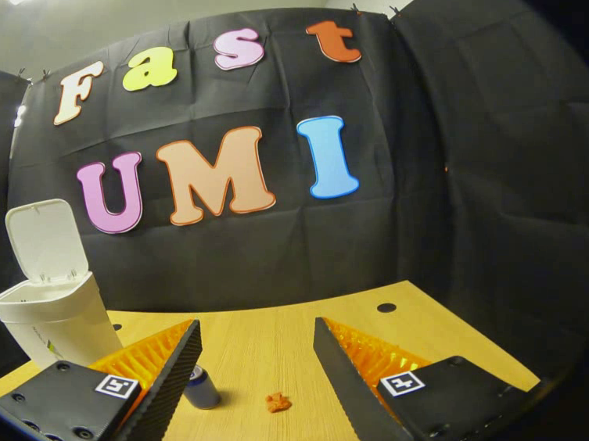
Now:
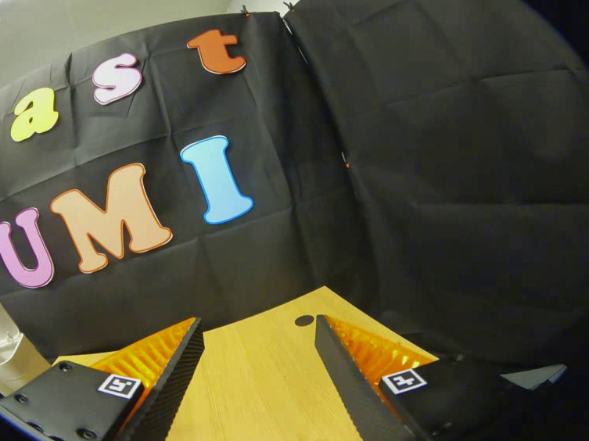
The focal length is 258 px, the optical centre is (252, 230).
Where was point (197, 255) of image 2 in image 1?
[295, 226]
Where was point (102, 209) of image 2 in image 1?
[211, 163]
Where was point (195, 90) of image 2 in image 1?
[314, 71]
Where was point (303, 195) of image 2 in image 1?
[404, 187]
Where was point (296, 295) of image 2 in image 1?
[380, 284]
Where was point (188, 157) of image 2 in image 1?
[304, 131]
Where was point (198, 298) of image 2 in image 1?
[284, 270]
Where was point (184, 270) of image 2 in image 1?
[280, 239]
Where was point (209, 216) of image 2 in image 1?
[315, 190]
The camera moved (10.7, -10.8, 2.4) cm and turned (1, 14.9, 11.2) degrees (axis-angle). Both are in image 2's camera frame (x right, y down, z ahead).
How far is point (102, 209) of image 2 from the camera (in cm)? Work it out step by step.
In image 1: (211, 163)
Lens distortion: too large to triangulate
Depth ≈ 78.7 cm
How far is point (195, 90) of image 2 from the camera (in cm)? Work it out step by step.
In image 1: (314, 71)
Lens distortion: too large to triangulate
Depth ≈ 83.5 cm
